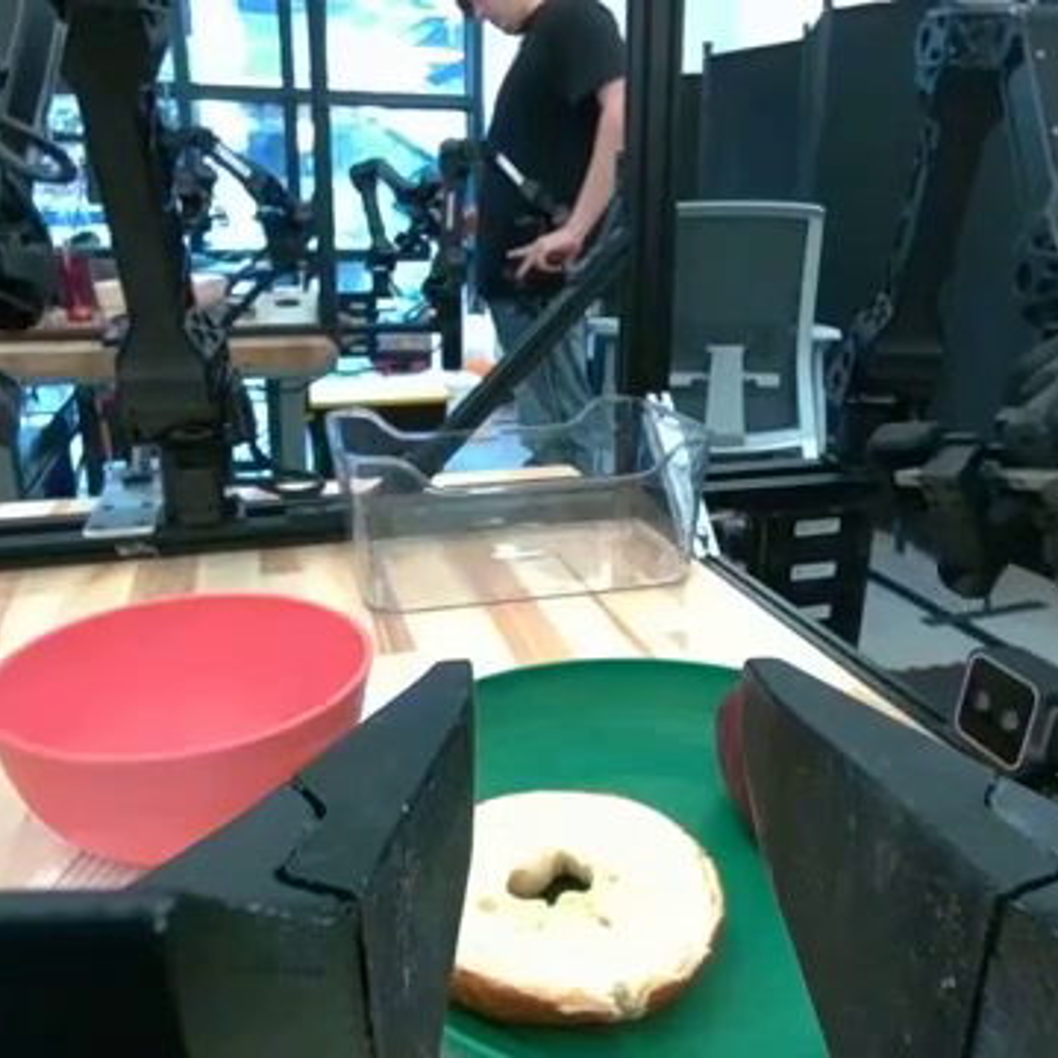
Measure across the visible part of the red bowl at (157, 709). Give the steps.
Actual span ≈ 14.9 cm
Opposite edges: (22, 798), (329, 608)
Span in the image = √((329 - 22)² + (798 - 608)²) = 361 px
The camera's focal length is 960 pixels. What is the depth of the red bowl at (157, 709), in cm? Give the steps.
Distance from the camera = focal length × actual span / span in the image = 960 × 14.9 / 361 = 39.6 cm
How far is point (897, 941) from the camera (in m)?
0.071
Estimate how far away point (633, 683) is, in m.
0.463
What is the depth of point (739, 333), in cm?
251.1
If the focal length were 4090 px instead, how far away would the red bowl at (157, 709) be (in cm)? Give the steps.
Distance from the camera = focal length × actual span / span in the image = 4090 × 14.9 / 361 = 168.8 cm
